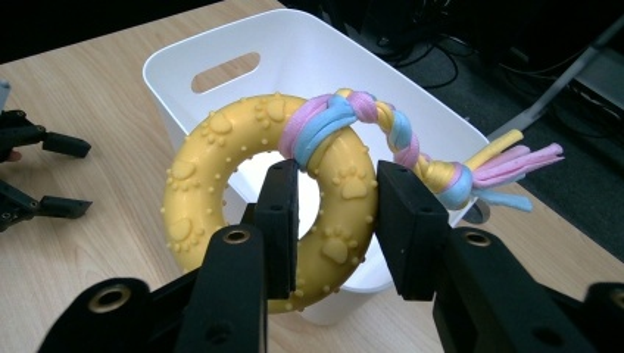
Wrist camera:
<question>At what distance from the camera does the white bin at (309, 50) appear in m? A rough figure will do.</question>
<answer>0.36 m</answer>
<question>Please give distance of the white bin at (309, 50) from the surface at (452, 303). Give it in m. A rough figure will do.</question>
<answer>0.33 m</answer>
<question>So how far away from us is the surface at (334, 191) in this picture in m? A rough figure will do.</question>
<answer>0.10 m</answer>
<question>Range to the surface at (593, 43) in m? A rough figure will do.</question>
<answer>1.16 m</answer>
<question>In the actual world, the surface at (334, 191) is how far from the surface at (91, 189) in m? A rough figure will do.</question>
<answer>0.36 m</answer>
